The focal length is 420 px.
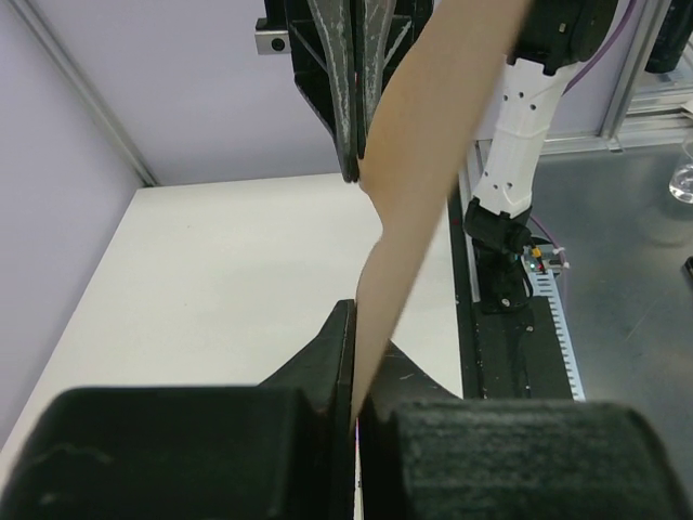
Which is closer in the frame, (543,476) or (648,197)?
(543,476)

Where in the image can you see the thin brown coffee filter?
(417,184)

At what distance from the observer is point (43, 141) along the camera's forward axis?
2.488ft

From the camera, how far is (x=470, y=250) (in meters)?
0.726

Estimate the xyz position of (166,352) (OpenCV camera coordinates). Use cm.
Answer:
(-31.2, 15.4, 70.7)

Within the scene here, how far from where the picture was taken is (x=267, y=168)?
3.239ft

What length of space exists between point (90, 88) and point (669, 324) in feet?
3.610

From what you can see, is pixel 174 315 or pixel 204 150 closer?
pixel 174 315

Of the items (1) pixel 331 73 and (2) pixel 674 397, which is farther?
(2) pixel 674 397

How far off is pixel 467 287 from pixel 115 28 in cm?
77.3

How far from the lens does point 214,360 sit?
68.4 centimetres

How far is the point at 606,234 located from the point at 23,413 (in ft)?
3.301

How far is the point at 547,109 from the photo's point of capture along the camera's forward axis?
1.555 ft

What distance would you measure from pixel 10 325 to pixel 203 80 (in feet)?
1.800

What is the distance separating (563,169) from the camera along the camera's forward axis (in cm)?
81.2

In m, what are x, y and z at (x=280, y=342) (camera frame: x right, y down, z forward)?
(-0.115, 0.133, 0.683)

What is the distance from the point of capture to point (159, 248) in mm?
860

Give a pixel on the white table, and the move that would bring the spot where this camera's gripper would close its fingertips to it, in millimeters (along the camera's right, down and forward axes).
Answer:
[218, 282], offset (-248, 21, 633)

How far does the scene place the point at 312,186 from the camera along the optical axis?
898mm
